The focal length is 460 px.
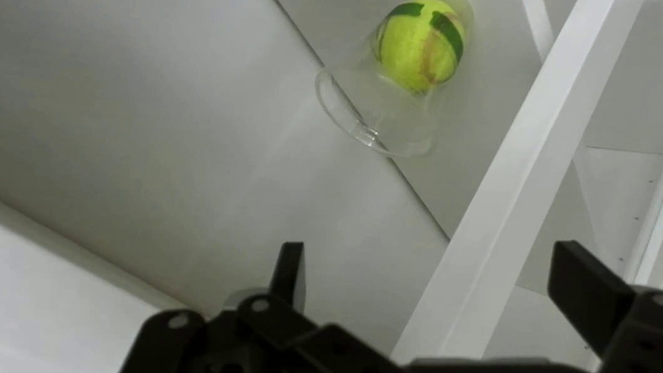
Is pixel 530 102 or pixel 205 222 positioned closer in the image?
pixel 530 102

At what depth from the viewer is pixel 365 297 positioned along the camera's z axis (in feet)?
2.095

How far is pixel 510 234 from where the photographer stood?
25.9cm

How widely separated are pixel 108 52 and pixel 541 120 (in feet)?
1.051

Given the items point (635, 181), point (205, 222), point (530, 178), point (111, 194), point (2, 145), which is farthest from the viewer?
point (635, 181)

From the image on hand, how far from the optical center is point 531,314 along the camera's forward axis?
73.7 cm

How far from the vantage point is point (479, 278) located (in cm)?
24.2

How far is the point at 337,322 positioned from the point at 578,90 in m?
0.422

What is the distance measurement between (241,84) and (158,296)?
206mm

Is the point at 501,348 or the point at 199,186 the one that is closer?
the point at 199,186

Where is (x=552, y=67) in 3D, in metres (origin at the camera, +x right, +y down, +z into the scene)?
(0.147, -0.079, 0.303)

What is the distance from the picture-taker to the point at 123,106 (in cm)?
37.9

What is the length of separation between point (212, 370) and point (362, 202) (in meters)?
0.487

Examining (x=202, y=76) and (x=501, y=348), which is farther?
(x=501, y=348)

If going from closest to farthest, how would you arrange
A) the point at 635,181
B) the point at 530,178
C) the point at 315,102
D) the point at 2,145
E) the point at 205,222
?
the point at 530,178
the point at 2,145
the point at 205,222
the point at 315,102
the point at 635,181

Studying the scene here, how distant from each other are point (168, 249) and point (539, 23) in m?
0.354

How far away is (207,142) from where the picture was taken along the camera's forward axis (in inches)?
17.00

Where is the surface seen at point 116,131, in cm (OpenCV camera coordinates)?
(-17.4, -4.4, 37.9)

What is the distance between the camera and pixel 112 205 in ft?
1.263

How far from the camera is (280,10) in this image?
0.459 m

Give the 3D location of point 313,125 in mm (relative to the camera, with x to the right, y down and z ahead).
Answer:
(-19, -68, 514)

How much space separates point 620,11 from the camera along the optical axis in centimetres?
32.5

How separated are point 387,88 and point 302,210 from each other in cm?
23.6
